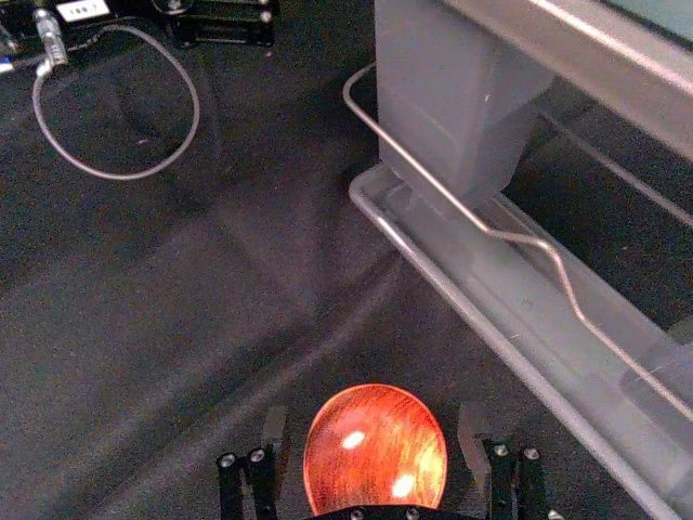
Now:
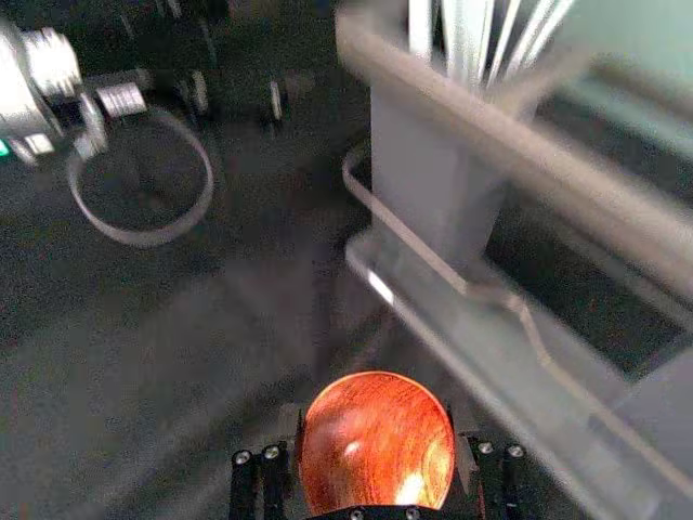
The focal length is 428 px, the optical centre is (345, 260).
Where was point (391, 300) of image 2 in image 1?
[400, 245]
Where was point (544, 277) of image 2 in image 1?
[575, 217]
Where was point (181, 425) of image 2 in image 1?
[174, 377]
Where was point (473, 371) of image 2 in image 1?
[491, 322]
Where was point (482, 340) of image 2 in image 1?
[502, 288]
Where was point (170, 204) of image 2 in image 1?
[154, 136]
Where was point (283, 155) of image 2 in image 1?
[280, 79]
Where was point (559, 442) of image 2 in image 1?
[583, 401]
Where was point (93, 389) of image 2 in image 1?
[83, 339]
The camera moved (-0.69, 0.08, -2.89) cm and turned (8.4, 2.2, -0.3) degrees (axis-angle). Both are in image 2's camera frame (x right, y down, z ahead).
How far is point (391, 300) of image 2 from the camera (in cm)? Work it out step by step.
Same point in image 1: (400, 245)
Lens distortion: small
Without the rotation = (400, 245) rotated by (-8.4, -2.2, 0.3) degrees = (384, 308)
Shift in y = 308 − 300 = 8 px, too small to triangulate
Depth by eye ≈ 27.0 cm
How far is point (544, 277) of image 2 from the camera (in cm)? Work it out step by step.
Same point in image 1: (575, 217)
Lens distortion: small
Without the rotation = (575, 217) rotated by (-8.4, -2.2, 0.3) degrees = (553, 281)
Shift in x = 553 − 544 = 9 px, too small to triangulate
Depth by eye ≈ 27.9 cm
